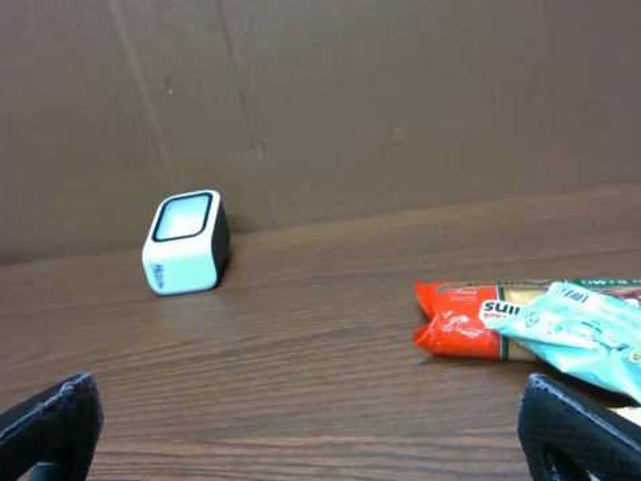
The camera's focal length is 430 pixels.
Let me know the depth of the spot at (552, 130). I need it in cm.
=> 55.3 cm or so.
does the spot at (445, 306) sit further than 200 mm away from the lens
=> yes
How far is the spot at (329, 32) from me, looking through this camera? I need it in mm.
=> Roughly 532 mm.
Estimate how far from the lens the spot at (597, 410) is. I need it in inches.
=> Its depth is about 2.9 in.
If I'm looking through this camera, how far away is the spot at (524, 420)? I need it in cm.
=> Around 9.5 cm.
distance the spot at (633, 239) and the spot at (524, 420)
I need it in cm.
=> I'd say 45.1 cm.
